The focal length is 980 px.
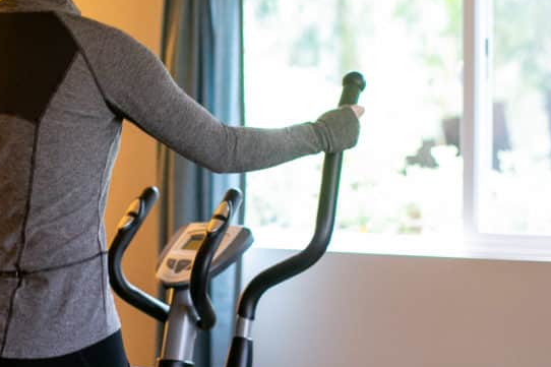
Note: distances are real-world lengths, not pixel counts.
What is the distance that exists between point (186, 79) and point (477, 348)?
1.19m

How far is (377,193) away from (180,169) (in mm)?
647

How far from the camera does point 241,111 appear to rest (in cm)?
306

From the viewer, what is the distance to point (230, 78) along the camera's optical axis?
309 cm

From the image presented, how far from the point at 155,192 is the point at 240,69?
3.01 feet

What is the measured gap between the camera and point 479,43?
3.04 metres

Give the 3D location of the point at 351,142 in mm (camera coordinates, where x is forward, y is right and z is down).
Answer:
(1865, 142, -77)

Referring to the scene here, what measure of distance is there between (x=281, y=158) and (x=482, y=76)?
1470mm

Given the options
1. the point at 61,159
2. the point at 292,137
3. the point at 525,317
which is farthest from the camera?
the point at 525,317

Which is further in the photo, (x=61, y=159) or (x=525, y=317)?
(x=525, y=317)

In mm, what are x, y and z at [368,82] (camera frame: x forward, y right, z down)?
(3240, 304, -330)

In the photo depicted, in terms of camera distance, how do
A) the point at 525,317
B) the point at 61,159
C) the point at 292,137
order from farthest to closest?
the point at 525,317 > the point at 292,137 > the point at 61,159

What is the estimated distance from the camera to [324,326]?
311cm

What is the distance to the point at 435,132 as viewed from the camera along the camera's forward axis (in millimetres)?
3156

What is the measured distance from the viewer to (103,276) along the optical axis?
160 centimetres

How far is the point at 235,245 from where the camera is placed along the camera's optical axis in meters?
2.11

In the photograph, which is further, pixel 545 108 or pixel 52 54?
pixel 545 108

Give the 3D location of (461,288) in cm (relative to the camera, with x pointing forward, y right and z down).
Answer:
(295, 54, 31)

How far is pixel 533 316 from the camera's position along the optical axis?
2.88m

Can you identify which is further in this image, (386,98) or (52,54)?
(386,98)

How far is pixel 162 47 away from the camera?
3152 mm

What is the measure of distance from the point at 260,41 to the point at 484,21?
29.4 inches

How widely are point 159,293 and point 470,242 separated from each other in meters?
0.98
